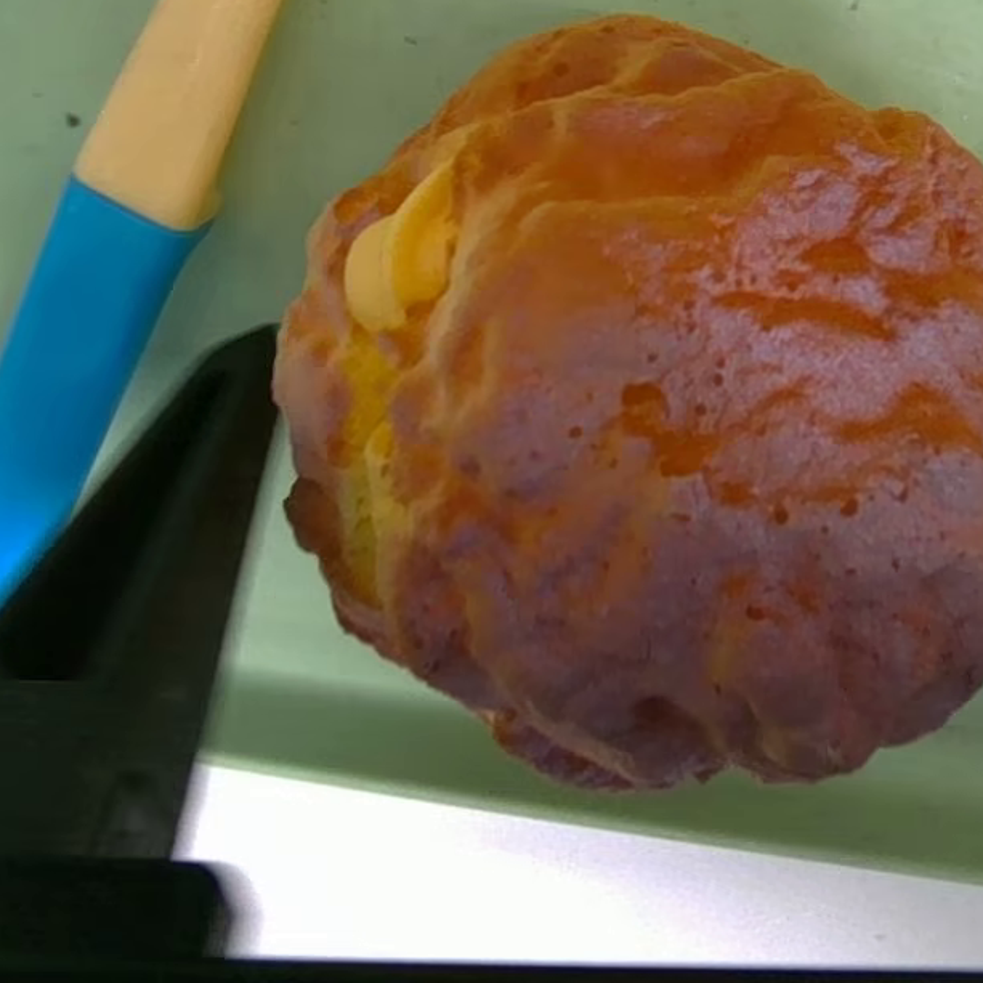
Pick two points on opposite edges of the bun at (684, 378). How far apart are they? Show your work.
Actual size ~ 5.9 cm
Endpoints: (538, 771), (799, 70)
Size in pixels = sqrt((799 - 538)**2 + (771 - 70)**2) = 748 px
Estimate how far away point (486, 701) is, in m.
0.08
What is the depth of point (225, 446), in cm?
9.6
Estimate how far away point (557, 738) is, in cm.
7.7
